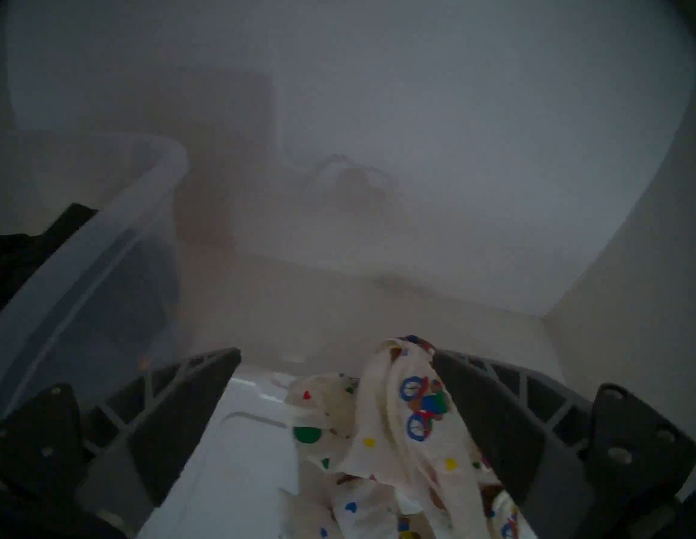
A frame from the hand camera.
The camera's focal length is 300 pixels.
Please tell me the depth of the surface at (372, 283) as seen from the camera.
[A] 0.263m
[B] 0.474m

B

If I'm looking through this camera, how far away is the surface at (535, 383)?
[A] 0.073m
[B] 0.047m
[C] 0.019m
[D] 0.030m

A

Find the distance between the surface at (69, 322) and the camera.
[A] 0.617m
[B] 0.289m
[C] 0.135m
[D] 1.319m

C

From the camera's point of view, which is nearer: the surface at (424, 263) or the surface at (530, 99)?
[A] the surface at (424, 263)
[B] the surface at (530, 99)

B

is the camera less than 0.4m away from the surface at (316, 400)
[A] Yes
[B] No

A

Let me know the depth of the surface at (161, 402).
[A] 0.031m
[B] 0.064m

B

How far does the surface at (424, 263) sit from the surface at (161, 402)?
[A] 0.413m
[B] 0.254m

A

